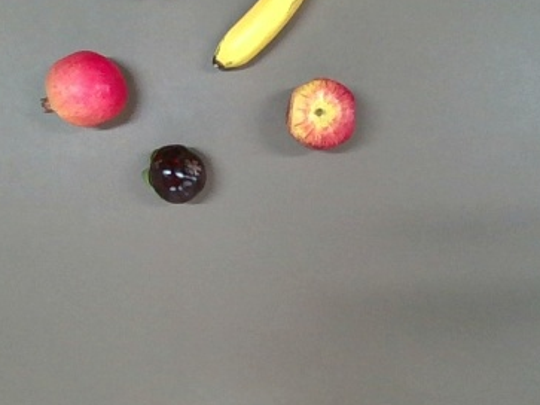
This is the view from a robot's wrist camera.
Estimate depth: the point at (15, 282). (Unit: cm) Leave out the unit.
Answer:
65.2
Estimate depth: the point at (433, 332). (Unit: cm) Leave out the unit.
Answer:
64.1
Estimate depth: the point at (219, 180). (Unit: cm) Leave out the unit.
Answer:
63.5
Estimate depth: the point at (457, 375). (Unit: cm) Leave out the unit.
Answer:
64.5
Estimate depth: the point at (515, 215). (Unit: cm) Leave out the unit.
Answer:
62.6
Estimate depth: the point at (345, 329). (Unit: cm) Leave out the unit.
Answer:
64.5
